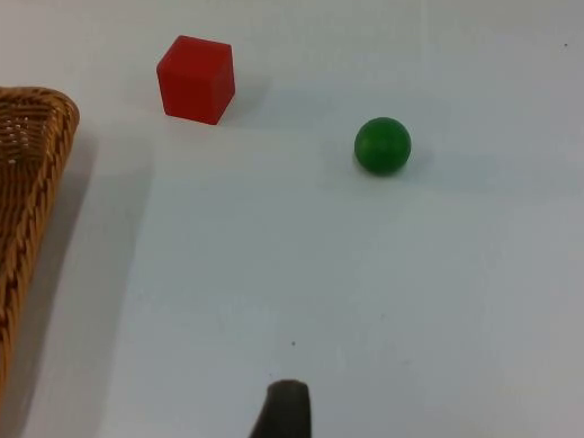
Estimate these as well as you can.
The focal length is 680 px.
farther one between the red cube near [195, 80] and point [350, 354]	the red cube near [195, 80]
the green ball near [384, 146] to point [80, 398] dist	27.6 cm
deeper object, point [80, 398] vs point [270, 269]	point [270, 269]
